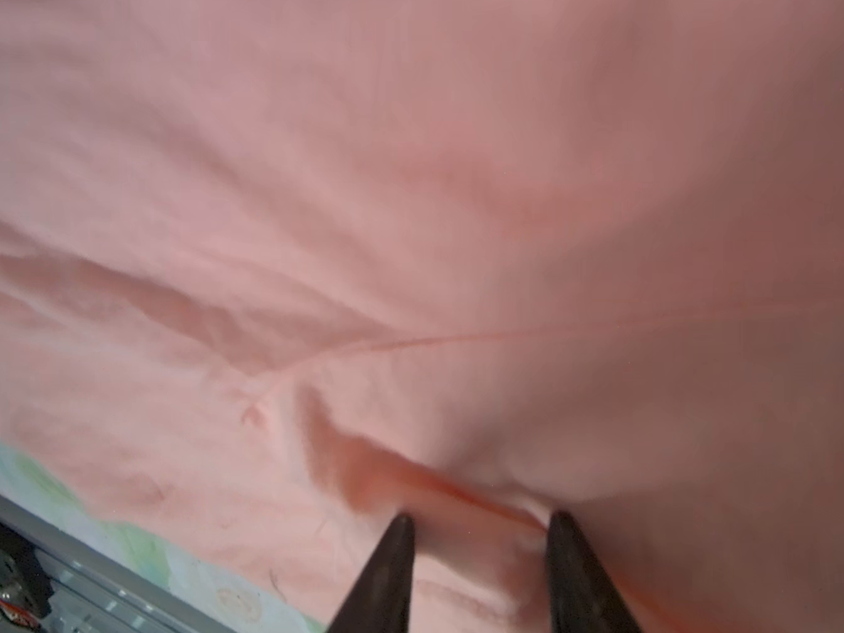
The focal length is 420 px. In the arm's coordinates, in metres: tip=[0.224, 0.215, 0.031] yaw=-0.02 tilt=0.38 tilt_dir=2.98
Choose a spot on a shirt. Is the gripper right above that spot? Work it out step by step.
Shirt: at (477, 161)
Where the gripper would land: (482, 525)
Error right in the picture: about -0.002 m
Error up in the picture: about 0.075 m
Picture right, in the arm's axes = (cos(yaw), sin(yaw)) = (cos(-0.02), sin(-0.02)) = (1.000, -0.020)
Picture up, in the arm's axes = (-sin(yaw), cos(yaw)) = (0.020, 1.000)
Move = error right * picture right + error up * picture up = -0.002 * (1.000, -0.020) + 0.075 * (0.020, 1.000) = (-0.001, 0.075) m
New position = tip + move = (0.224, 0.215) + (-0.001, 0.075) = (0.223, 0.290) m
Distance to move = sqrt((-0.001)^2 + 0.075^2) = 0.075 m
Lined up (within 0.02 m)? 0.075 >= 0.02, so no
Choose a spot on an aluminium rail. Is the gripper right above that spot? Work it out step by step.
Aluminium rail: at (85, 572)
Where the gripper would land: (482, 525)
Error right in the picture: about -0.260 m
Error up in the picture: about -0.161 m
Picture right, in the arm's axes = (cos(yaw), sin(yaw)) = (cos(-0.02), sin(-0.02)) = (1.000, -0.020)
Picture up, in the arm's axes = (-sin(yaw), cos(yaw)) = (0.020, 1.000)
Move = error right * picture right + error up * picture up = -0.260 * (1.000, -0.020) + (-0.161) * (0.020, 1.000) = (-0.263, -0.156) m
New position = tip + move = (0.224, 0.215) + (-0.263, -0.156) = (-0.039, 0.059) m
Distance to move = sqrt((-0.263)^2 + (-0.156)^2) = 0.306 m
Lined up (within 0.02 m)? 0.306 >= 0.02, so no
